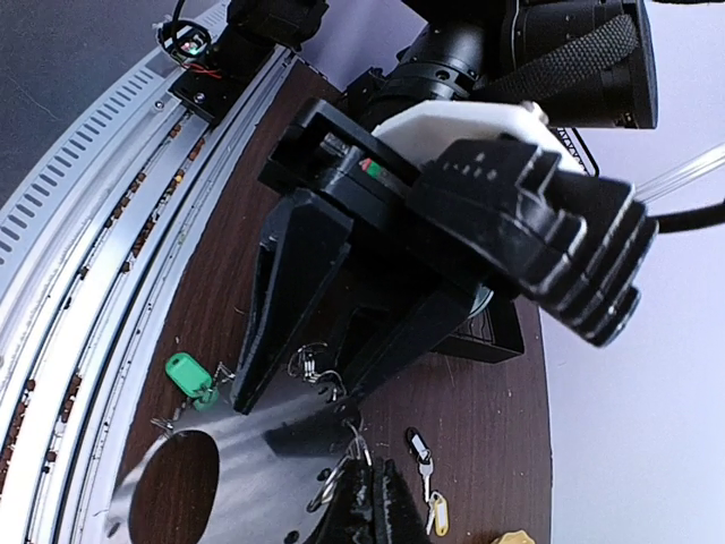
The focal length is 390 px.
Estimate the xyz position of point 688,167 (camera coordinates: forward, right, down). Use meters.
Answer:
(0.630, 0.713, -0.226)

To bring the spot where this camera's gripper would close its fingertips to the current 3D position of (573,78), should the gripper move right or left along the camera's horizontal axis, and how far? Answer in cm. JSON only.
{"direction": "right", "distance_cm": 7.3}

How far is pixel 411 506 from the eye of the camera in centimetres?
7.0

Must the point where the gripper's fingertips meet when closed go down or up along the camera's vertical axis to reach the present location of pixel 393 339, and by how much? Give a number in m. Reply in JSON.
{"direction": "up", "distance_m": 0.030}

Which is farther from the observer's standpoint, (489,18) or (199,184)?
(199,184)

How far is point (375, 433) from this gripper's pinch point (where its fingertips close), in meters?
0.299

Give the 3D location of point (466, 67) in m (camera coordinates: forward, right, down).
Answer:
(0.148, 0.043, -0.087)

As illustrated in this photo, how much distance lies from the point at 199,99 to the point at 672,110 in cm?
80.3

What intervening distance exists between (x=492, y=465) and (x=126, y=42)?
70.9 cm

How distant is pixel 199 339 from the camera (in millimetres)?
283

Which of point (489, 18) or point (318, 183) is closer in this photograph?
point (318, 183)

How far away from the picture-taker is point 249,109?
1.366 ft

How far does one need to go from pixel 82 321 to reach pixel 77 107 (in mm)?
195

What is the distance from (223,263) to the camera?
32.5 cm

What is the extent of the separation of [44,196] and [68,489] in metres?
0.212

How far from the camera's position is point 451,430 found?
45.2cm

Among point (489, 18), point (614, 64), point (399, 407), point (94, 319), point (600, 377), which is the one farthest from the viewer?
point (600, 377)

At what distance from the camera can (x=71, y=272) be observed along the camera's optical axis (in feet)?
0.735

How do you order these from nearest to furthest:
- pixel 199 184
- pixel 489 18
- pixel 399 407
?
pixel 489 18 → pixel 199 184 → pixel 399 407

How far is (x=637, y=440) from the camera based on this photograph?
1.704 ft

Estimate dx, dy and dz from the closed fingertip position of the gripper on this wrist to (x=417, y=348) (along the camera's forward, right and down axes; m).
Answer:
(0.044, 0.016, -0.026)

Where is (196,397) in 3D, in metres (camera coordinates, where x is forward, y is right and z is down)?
(0.255, -0.126, 0.095)

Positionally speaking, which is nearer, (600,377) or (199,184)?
(199,184)

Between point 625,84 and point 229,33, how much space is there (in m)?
0.392

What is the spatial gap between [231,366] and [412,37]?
557mm

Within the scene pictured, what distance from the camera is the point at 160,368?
25.1cm

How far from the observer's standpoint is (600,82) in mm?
110
